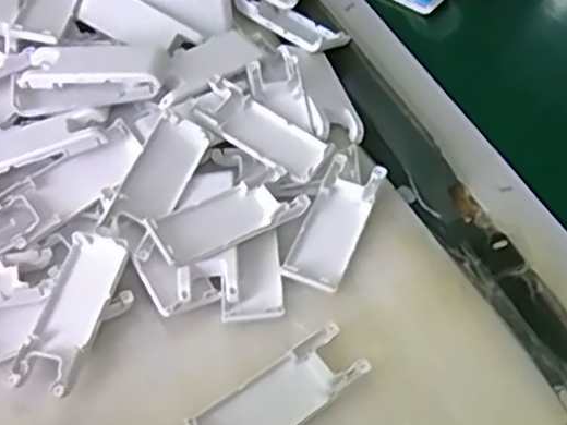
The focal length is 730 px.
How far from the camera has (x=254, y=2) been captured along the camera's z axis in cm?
62.2

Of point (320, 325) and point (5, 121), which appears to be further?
point (5, 121)

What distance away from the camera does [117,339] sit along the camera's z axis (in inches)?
17.68

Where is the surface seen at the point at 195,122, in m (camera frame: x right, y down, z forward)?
(-0.061, -0.063, 0.509)

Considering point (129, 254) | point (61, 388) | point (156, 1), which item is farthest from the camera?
point (156, 1)

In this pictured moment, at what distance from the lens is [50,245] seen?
1.600ft

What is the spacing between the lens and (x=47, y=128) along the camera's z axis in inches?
20.11

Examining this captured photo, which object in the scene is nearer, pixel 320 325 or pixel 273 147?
pixel 320 325

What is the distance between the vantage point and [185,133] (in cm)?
50.2

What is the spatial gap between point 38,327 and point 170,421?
0.10 m

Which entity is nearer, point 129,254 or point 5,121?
point 129,254

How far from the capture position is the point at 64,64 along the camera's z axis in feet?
1.75

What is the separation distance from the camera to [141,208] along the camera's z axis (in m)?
0.48

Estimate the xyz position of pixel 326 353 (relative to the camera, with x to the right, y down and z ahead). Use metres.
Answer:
(0.026, 0.084, 0.436)

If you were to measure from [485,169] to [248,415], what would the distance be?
0.26 m

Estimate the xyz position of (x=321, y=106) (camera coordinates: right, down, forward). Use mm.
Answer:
(28, -79, 545)

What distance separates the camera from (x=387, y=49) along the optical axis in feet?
2.02

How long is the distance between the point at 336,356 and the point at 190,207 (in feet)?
0.45

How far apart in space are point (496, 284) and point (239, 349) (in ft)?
0.58

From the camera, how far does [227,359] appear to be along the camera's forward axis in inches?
17.27

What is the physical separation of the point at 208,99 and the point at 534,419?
0.997 ft

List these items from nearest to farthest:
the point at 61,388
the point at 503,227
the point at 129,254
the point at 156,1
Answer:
the point at 61,388, the point at 129,254, the point at 503,227, the point at 156,1

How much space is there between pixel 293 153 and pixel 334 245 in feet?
0.26
